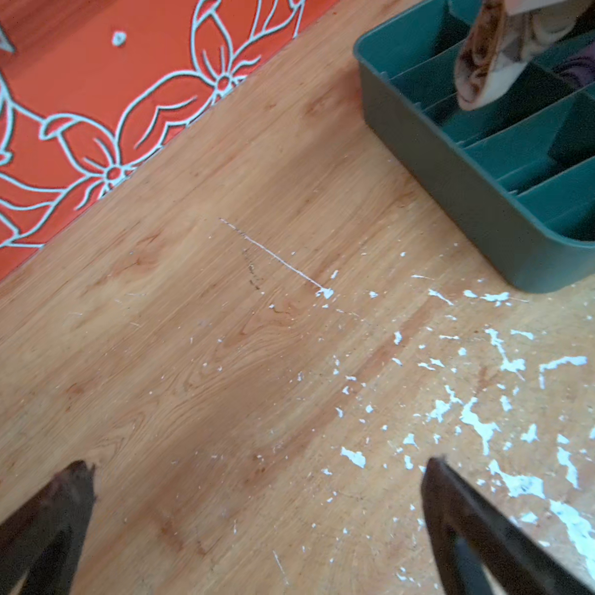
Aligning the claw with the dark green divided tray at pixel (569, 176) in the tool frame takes 24.8 cm to the right and 4.4 cm up.
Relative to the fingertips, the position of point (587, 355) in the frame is higher.
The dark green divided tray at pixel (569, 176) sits 32.2 cm from the gripper's fingertips.
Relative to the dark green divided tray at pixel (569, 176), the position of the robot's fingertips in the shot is lower.
